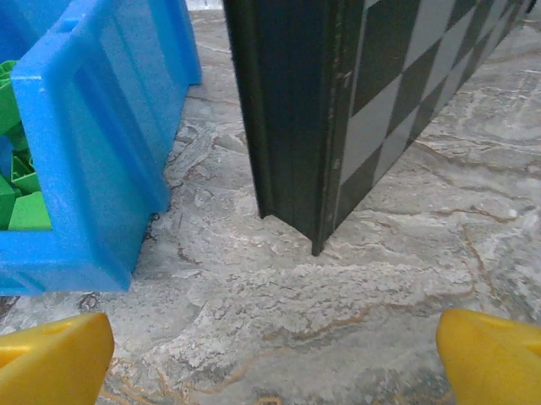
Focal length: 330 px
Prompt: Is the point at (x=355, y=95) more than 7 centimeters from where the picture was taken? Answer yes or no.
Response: Yes

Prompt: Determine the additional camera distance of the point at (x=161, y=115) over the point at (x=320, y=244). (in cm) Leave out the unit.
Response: 4.2

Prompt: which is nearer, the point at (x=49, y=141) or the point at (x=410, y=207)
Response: point at (x=49, y=141)

